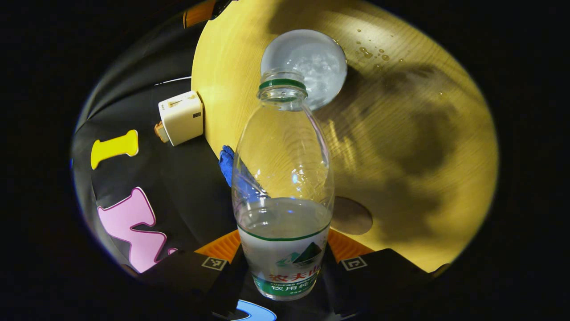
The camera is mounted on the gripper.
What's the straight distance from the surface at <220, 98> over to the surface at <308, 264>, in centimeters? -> 39.4cm
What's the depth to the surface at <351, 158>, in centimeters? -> 15.0cm
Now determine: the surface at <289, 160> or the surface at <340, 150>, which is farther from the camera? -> the surface at <340, 150>
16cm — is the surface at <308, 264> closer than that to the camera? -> yes
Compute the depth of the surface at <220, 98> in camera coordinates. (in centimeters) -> 30.3cm
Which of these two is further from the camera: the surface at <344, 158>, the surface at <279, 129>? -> the surface at <344, 158>
